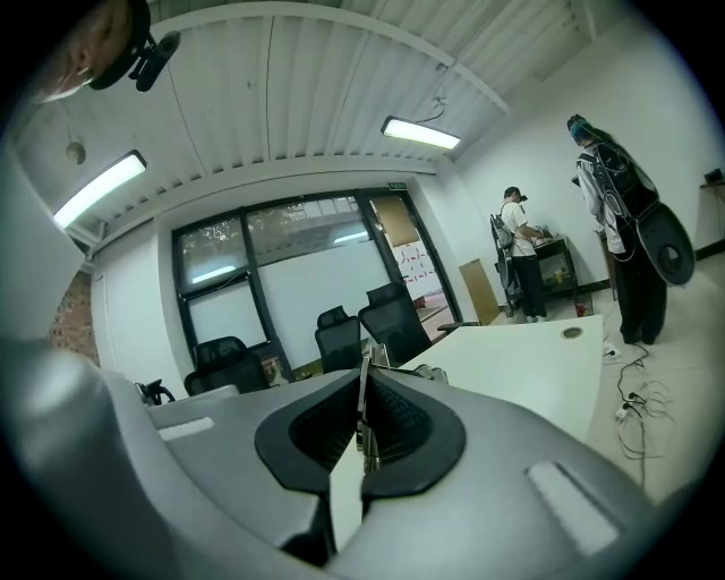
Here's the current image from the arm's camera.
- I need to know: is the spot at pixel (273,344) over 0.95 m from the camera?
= Yes.
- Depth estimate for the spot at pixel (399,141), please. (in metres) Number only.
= 1.90
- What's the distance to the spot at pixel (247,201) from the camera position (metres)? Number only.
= 1.67
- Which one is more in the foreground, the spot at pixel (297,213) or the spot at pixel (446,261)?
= spot at pixel (297,213)
